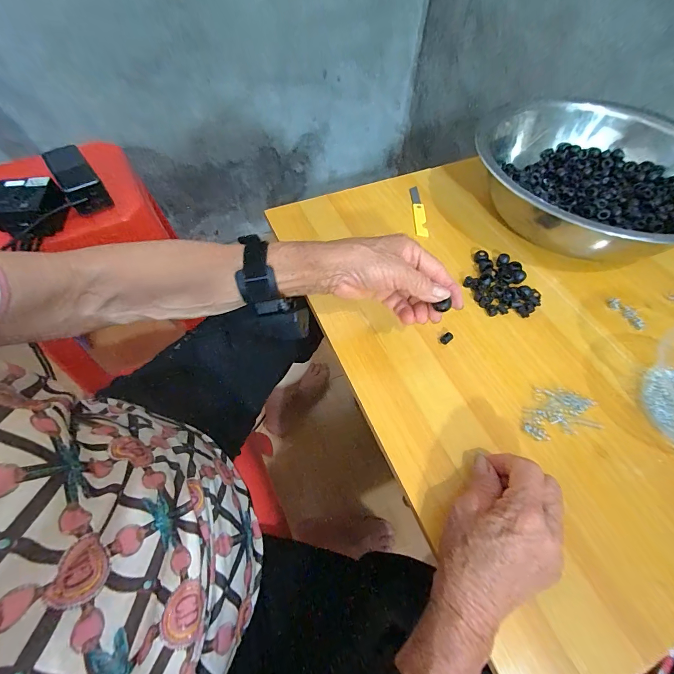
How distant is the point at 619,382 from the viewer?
35.7cm

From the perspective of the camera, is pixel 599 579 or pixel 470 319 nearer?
pixel 599 579

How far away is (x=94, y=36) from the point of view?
714 mm

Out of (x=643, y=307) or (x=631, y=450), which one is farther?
(x=643, y=307)

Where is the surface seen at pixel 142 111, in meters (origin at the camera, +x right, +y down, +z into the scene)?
(-0.489, -0.567, 0.838)

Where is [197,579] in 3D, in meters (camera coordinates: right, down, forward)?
(-0.102, 0.178, 0.244)

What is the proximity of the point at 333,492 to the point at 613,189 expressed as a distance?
0.760 meters

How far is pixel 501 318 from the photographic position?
0.405 meters

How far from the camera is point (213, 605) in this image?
0.264 metres

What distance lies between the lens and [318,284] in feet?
1.024

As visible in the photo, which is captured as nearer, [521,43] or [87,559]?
[87,559]

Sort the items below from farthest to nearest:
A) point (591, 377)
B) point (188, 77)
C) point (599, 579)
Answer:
point (188, 77)
point (591, 377)
point (599, 579)

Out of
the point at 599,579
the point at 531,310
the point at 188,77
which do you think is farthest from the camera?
the point at 188,77

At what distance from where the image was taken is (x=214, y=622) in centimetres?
26.4

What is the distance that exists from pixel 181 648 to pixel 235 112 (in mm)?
1046

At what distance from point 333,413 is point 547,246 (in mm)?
585

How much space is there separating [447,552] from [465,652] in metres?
0.054

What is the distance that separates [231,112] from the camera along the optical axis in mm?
876

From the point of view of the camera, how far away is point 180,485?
0.923 feet

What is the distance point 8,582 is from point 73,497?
1.99 inches

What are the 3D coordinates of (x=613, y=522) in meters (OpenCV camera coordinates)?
(0.242, 0.162, 0.291)

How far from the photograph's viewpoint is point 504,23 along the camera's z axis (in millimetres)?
685

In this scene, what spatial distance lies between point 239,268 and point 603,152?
0.603 meters
